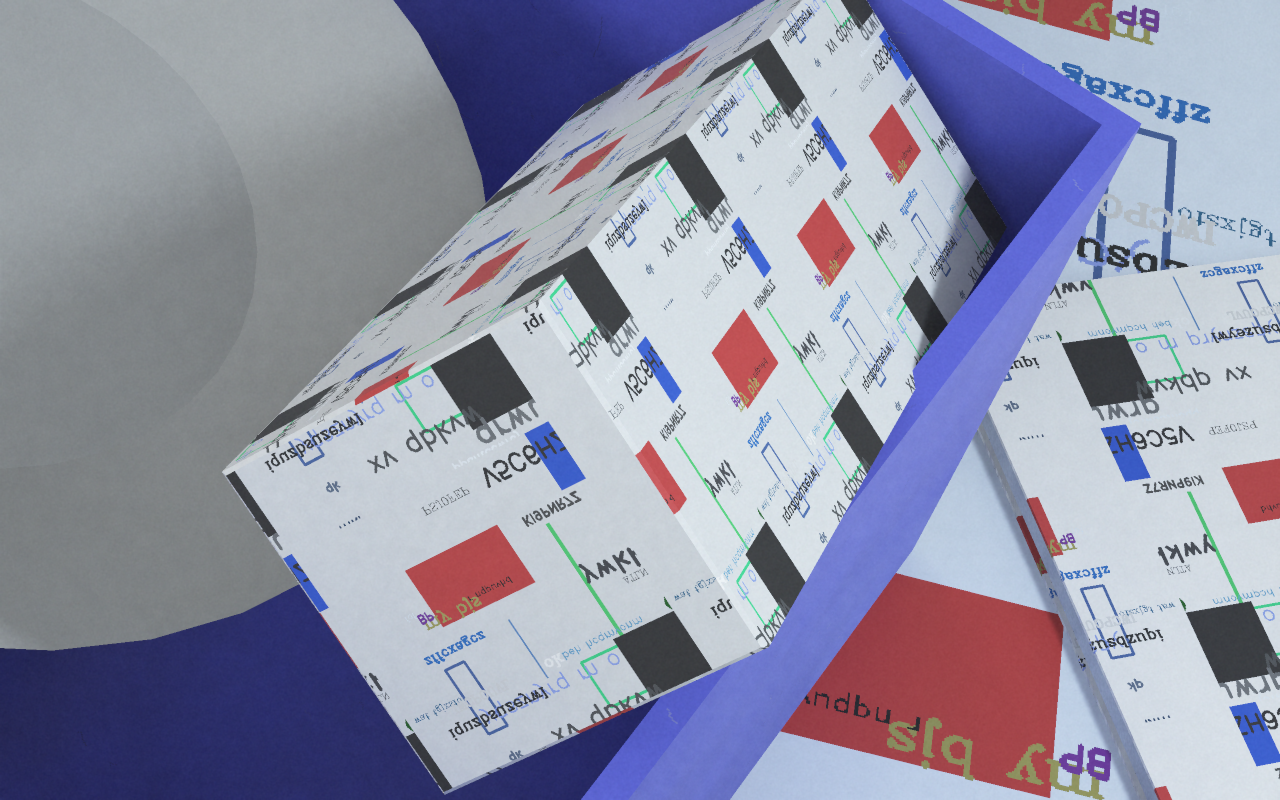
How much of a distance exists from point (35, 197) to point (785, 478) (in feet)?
0.61

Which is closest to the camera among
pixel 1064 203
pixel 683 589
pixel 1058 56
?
pixel 683 589

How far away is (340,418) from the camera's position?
1.746 feet

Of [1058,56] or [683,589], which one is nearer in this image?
[683,589]

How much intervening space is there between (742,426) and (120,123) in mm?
185

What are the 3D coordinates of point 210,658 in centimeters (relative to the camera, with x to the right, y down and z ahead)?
(-10.1, 6.1, 74.1)

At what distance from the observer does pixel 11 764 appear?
71.4 cm

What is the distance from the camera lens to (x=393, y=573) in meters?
0.54

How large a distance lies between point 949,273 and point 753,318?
0.313 ft

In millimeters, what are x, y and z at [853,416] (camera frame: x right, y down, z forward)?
(40, 3, 590)

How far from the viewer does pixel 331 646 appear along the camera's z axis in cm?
75.0

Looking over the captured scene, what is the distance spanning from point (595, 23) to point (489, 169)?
0.226ft

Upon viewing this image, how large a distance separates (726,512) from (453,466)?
4.7 cm

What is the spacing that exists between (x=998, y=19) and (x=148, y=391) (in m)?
0.37

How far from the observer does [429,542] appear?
0.54m

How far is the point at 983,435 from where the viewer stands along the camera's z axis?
2.735ft

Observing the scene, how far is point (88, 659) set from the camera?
2.408ft

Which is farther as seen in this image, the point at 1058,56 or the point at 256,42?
the point at 1058,56

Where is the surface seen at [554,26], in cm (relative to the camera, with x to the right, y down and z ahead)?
(-2.0, -8.8, 74.5)

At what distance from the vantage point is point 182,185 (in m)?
0.67

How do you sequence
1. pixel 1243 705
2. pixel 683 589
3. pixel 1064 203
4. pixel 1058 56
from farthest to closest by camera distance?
pixel 1058 56 → pixel 1243 705 → pixel 1064 203 → pixel 683 589

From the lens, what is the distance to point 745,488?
542mm
